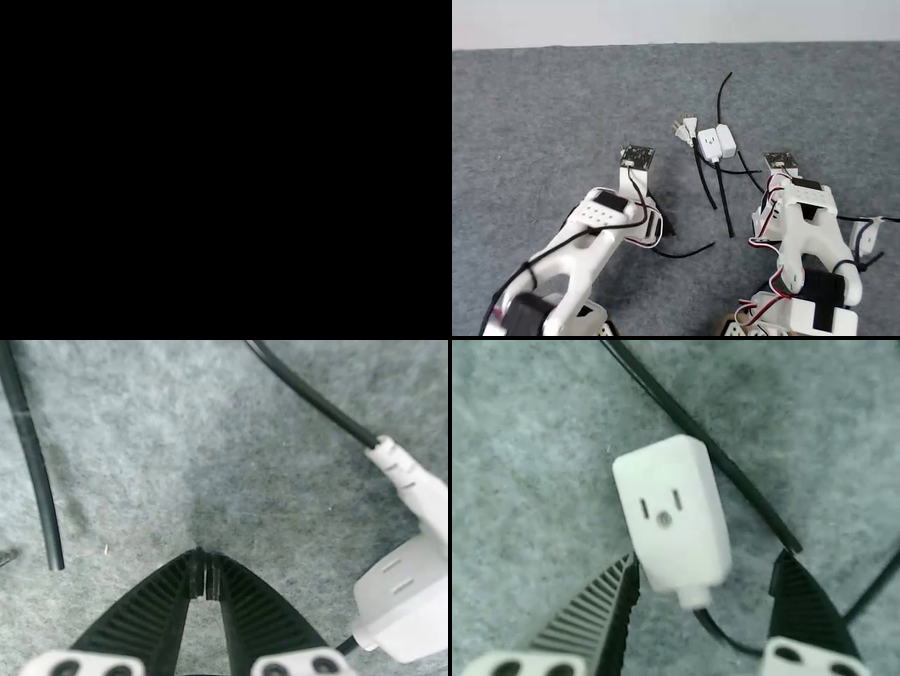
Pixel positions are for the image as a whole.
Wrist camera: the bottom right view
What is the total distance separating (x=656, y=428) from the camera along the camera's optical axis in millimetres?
122

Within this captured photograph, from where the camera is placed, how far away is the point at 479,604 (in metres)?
0.153

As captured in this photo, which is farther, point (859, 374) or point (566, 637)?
point (859, 374)

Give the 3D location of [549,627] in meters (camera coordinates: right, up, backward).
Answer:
(-0.032, -0.033, -0.086)

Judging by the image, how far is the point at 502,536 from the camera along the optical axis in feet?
0.455

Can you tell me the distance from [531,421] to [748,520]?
94 mm

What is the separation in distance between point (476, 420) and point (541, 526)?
1.87 inches

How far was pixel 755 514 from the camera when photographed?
133mm

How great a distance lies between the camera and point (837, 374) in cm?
11.5

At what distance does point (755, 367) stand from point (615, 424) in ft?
0.181

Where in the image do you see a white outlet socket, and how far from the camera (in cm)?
(672, 518), 11.3 cm

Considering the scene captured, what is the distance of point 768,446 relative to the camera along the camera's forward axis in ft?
0.407

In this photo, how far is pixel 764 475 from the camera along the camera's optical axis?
0.420ft

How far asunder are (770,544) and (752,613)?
0.038 metres

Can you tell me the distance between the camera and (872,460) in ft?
0.411

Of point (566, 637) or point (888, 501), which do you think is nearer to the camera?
point (566, 637)

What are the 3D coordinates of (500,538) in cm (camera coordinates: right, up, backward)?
(-7.4, -1.5, -13.9)
